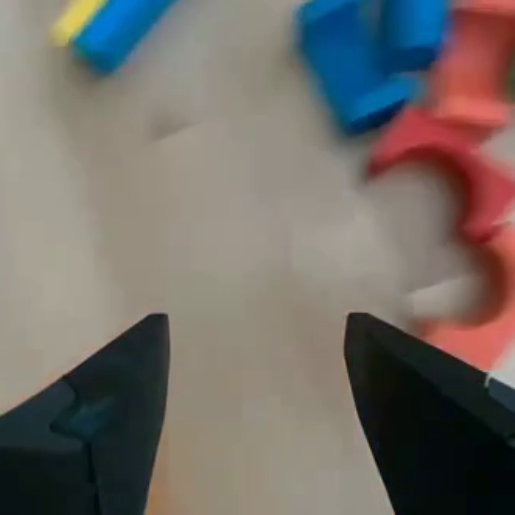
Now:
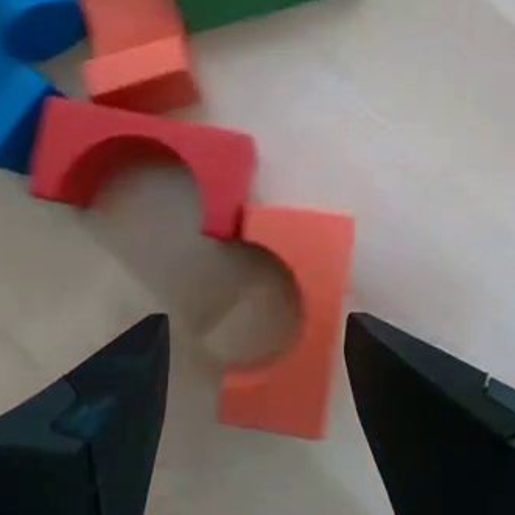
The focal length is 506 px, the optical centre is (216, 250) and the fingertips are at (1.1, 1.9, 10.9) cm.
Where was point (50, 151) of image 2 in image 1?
[394, 137]
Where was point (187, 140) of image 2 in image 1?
[487, 170]
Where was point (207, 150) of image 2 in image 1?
[498, 181]
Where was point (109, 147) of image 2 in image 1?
[425, 150]
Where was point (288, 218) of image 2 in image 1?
out of view
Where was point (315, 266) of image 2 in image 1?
out of view
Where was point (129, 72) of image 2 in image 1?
[467, 113]
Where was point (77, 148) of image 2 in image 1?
[411, 143]
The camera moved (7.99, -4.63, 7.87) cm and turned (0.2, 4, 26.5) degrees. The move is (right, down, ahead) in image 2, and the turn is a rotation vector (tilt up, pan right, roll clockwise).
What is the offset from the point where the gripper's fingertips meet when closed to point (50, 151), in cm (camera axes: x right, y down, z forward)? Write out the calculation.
In image 1: (394, 137)
Lens distortion: small
With the camera's turn undone = (394, 137) rotated by (-0.2, -4, -26.5) degrees = (289, 82)
Parallax in x = 289 - 50 = 239 px
Pixels from centre = 289 - 216 = 73 px
Depth = (focal length * move right - pixels from centre * move ahead) / parallax = (506 * 7.99 - 73 * 7.87) / 239 = (4042.94 - 574.51) / 239 = 3468.43 / 239 = 14.5 cm
Right of the camera = (x - centre x) * depth / focal length = (50 - 216) * 14.5 / 506 = -4.8 cm
Down from the camera = (y - centre y) * depth / focal length = (151 - 250) * 14.5 / 506 = -2.8 cm
From the fingertips = (right, down, depth) - fingertips = (-4.8, -2.8, 14.5) - (1.1, 1.9, 10.9) = (-5.9, -4.7, 3.6) cm
Would the fingertips close on that exact spot? no
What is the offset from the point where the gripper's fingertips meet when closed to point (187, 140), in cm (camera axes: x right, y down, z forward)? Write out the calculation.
In image 1: (487, 170)
Lens distortion: small
With the camera's turn undone = (487, 170) rotated by (-0.2, -4, -26.5) degrees = (383, 73)
Parallax in x = 383 - 187 = 196 px
Pixels from centre = 383 - 216 = 167 px
Depth = (focal length * move right - pixels from centre * move ahead) / parallax = (506 * 7.99 - 167 * 7.87) / 196 = (4042.94 - 1314.29) / 196 = 2728.65 / 196 = 13.9 cm
Right of the camera = (x - centre x) * depth / focal length = (187 - 216) * 13.9 / 506 = -0.8 cm
Down from the camera = (y - centre y) * depth / focal length = (140 - 250) * 13.9 / 506 = -3.0 cm
From the fingertips = (right, down, depth) - fingertips = (-0.8, -3.0, 13.9) - (1.1, 1.9, 10.9) = (-1.9, -4.9, 3.0) cm
Would the fingertips close on that exact spot? no
